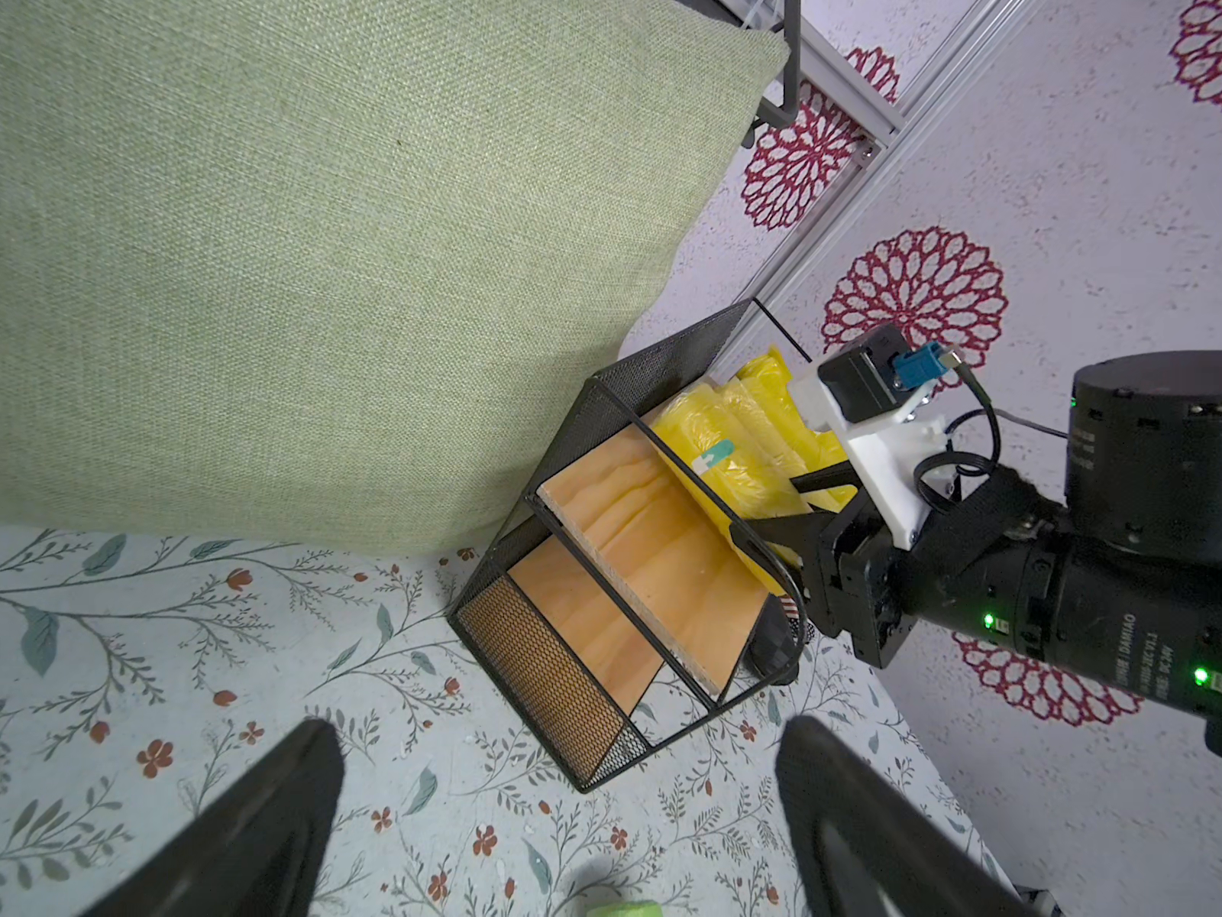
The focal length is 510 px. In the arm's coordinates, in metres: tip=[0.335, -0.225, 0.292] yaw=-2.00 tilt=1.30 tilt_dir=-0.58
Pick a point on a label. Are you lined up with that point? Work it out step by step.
Label: at (717, 453)
Going straight down, the gripper lands at: (312, 915)
Offset right in the image ~ 0.153 m
Offset up in the image ~ 0.214 m
Image right, in the arm's axes = (cos(yaw), sin(yaw)) = (cos(-2.00), sin(-2.00)) = (-0.416, -0.909)
Image up, in the arm's axes = (-sin(yaw), cos(yaw)) = (0.909, -0.416)
Move = offset right * image right + offset up * image up = 0.153 * (-0.416, -0.909) + 0.214 * (0.909, -0.416) = (0.131, -0.228) m
New position = tip + move = (0.335, -0.225) + (0.131, -0.228) = (0.466, -0.453) m
Distance to move = sqrt(0.131**2 + (-0.228)**2) = 0.263 m
Lined up (within 0.02 m)? 0.263 >= 0.02, so no
